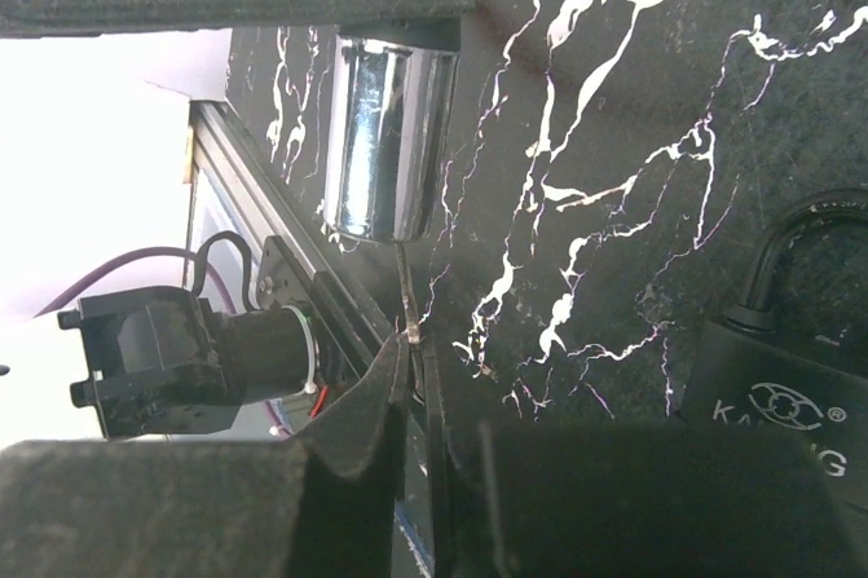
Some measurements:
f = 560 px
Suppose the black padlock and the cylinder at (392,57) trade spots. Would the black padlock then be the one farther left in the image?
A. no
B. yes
B
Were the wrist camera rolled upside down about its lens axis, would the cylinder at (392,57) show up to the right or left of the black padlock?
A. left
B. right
B
